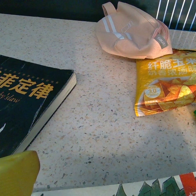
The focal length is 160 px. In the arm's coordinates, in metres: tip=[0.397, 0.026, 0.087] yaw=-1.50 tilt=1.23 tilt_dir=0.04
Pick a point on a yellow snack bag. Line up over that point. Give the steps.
Yellow snack bag: pixel (180, 81)
Where the gripper would land: (113, 193)
Offset right in the picture ≈ 0.088 m
Offset up in the picture ≈ 0.126 m
Picture right, in the arm's axes = (cos(yaw), sin(yaw)) = (cos(-1.50), sin(-1.50)) = (0.071, -0.997)
Picture up, in the arm's axes = (-sin(yaw), cos(yaw)) = (0.997, 0.071)
Move = offset right * picture right + offset up * picture up = 0.088 * (0.071, -0.997) + 0.126 * (0.997, 0.071) = (0.132, -0.079) m
New position = tip + move = (0.397, 0.026) + (0.132, -0.079) = (0.529, -0.053) m
Distance to move = sqrt(0.132^2 + (-0.079)^2) = 0.154 m
Lined up to begin with (within 0.02 m)? 0.154 >= 0.02, so no
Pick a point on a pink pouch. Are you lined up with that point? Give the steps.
Pink pouch: pixel (133, 30)
Where the gripper would land: (113, 193)
Offset right in the picture ≈ 0.034 m
Offset up in the picture ≈ 0.247 m
Picture right, in the arm's axes = (cos(yaw), sin(yaw)) = (cos(-1.50), sin(-1.50)) = (0.071, -0.997)
Picture up, in the arm's axes = (-sin(yaw), cos(yaw)) = (0.997, 0.071)
Move = offset right * picture right + offset up * picture up = 0.034 * (0.071, -0.997) + 0.247 * (0.997, 0.071) = (0.249, -0.016) m
New position = tip + move = (0.397, 0.026) + (0.249, -0.016) = (0.646, 0.010) m
Distance to move = sqrt(0.249^2 + (-0.016)^2) = 0.250 m
Lined up (within 0.02 m)? 0.250 >= 0.02, so no
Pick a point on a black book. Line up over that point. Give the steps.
Black book: pixel (21, 98)
Where the gripper would land: (113, 193)
Offset right in the picture ≈ -0.114 m
Offset up in the picture ≈ 0.097 m
Picture right, in the arm's axes = (cos(yaw), sin(yaw)) = (cos(-1.50), sin(-1.50)) = (0.071, -0.997)
Picture up, in the arm's axes = (-sin(yaw), cos(yaw)) = (0.997, 0.071)
Move = offset right * picture right + offset up * picture up = -0.114 * (0.071, -0.997) + 0.097 * (0.997, 0.071) = (0.089, 0.121) m
New position = tip + move = (0.397, 0.026) + (0.089, 0.121) = (0.486, 0.147) m
Distance to move = sqrt(0.089^2 + 0.121^2) = 0.150 m
Lined up to begin with (within 0.02 m)? 0.150 >= 0.02, so no
